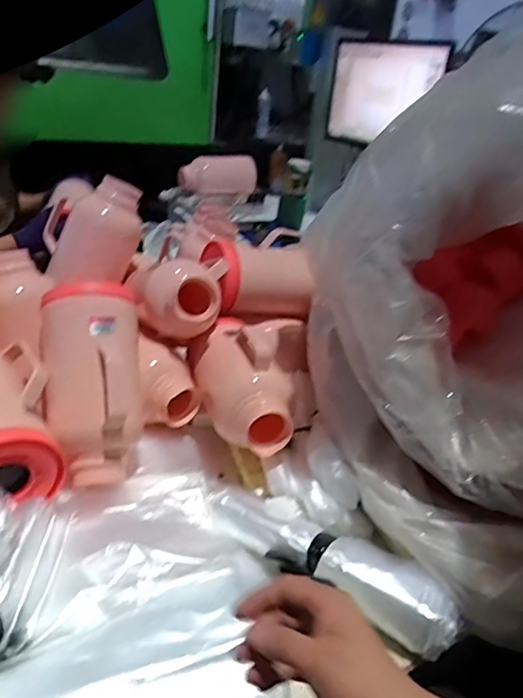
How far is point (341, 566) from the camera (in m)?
0.629
